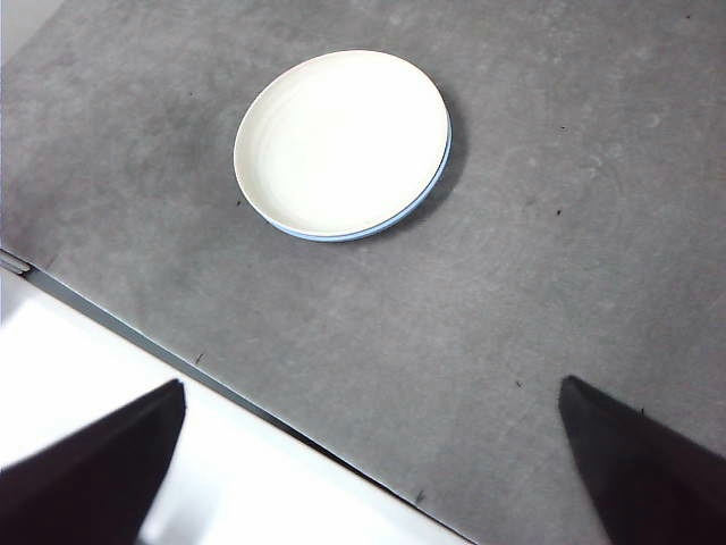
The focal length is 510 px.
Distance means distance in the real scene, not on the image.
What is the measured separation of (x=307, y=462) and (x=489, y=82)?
385 millimetres

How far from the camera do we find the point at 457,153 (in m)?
0.47

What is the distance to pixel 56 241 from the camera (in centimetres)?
54.7

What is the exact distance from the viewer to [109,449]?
0.303ft

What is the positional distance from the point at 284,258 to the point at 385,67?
21.1 cm

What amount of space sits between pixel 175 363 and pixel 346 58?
1.096 feet

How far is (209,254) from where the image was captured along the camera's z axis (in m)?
0.49

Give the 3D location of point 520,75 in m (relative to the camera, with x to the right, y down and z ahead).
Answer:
(0.143, -0.189, 0.496)

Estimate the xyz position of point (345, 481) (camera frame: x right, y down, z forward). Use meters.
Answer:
(-0.019, 0.154, 0.374)

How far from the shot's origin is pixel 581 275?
15.67 inches

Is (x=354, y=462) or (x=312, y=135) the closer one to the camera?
(x=354, y=462)

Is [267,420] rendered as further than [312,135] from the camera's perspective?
No

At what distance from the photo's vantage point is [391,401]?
15.41 inches

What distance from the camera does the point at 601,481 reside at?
0.338 feet

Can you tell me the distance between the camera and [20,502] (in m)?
0.07

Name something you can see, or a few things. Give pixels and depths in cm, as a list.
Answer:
- blue plate (424, 194): 44.3 cm
- white plate (340, 141): 50.0 cm

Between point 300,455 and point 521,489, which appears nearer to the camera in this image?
point 521,489

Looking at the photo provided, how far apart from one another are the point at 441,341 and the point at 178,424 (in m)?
0.30
